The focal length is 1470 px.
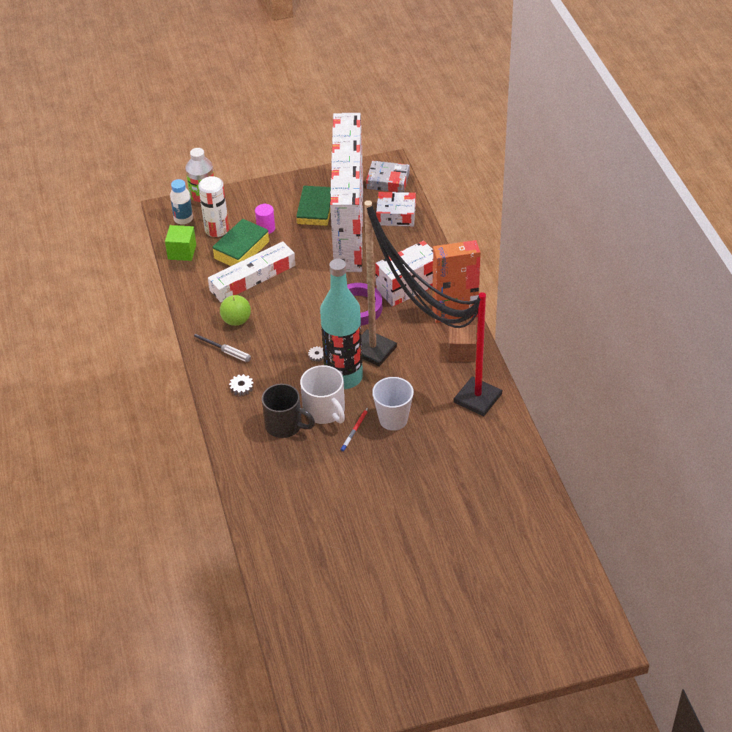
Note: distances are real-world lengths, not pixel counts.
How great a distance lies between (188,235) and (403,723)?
4.013 feet

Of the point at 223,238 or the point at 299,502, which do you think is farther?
the point at 223,238

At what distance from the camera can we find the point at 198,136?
190.79 inches

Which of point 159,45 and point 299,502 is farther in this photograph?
point 159,45

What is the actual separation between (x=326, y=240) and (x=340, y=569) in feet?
2.846

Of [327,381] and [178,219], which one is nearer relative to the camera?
[327,381]

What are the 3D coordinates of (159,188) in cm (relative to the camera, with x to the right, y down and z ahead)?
(-65.5, -56.5, 467.0)

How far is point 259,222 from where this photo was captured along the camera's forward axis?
3.189 meters

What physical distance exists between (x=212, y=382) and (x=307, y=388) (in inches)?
7.91

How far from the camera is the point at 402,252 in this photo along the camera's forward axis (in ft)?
9.993

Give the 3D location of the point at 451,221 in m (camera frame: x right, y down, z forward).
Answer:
(0.263, -0.446, 4.526)

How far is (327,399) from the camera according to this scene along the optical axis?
2785 mm

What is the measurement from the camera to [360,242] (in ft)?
10.042

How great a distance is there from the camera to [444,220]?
178.29 inches

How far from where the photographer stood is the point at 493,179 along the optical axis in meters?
4.656

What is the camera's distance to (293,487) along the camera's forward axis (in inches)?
107.45

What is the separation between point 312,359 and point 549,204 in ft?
2.300
